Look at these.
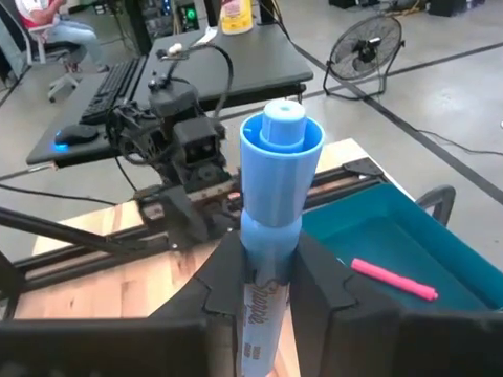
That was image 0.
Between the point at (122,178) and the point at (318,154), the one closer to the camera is the point at (318,154).
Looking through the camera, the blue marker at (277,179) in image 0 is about 8 centimetres away.
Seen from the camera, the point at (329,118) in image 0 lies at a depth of 268 centimetres.
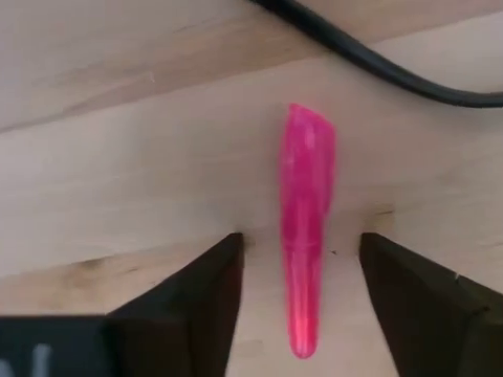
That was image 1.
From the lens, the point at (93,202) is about 11 centimetres away.
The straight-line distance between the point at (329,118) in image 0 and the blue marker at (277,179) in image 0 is 272 centimetres.
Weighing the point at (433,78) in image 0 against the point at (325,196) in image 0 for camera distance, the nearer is the point at (325,196) in image 0.
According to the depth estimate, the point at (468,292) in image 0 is 51 centimetres from the camera.
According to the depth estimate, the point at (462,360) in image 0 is 4 centimetres from the camera.
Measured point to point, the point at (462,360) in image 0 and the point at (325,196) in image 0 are 66 centimetres apart.
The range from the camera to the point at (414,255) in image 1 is 8 centimetres.
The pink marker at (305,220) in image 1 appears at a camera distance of 10 centimetres.
